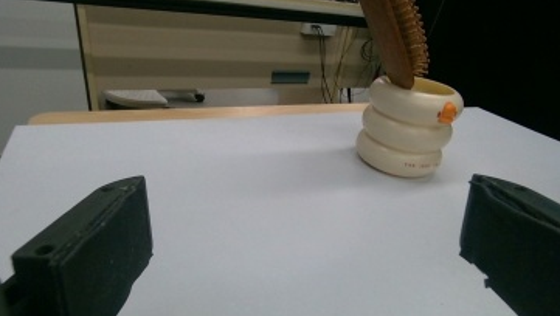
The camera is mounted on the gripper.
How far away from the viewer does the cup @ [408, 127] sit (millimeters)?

Approximately 368 millimeters.

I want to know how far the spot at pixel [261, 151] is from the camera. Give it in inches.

Maybe 16.1 inches.

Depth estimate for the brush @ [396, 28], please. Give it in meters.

The camera is 0.324 meters from the brush @ [396, 28].

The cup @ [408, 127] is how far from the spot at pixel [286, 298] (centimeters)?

Estimated: 23.6 centimeters.

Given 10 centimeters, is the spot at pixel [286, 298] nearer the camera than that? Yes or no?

No

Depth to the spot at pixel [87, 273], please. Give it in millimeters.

The depth is 63 millimeters.

